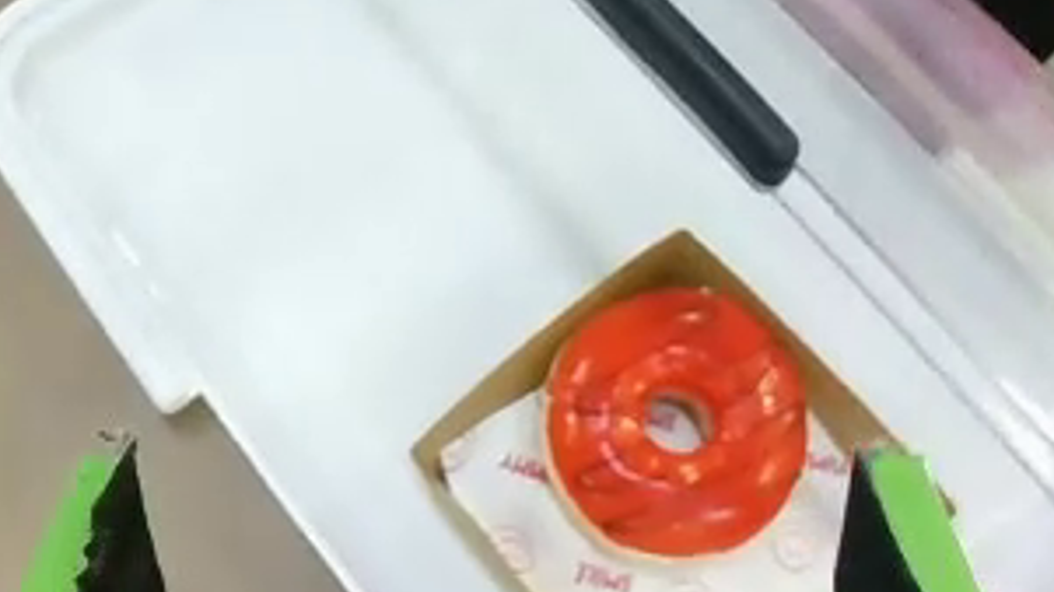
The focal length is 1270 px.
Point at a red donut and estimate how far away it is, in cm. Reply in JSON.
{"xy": [684, 352], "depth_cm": 41.9}
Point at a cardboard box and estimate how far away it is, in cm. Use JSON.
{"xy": [674, 260], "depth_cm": 44.6}
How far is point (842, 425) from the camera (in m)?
0.43
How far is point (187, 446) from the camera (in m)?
0.44
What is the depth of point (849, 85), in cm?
30.6
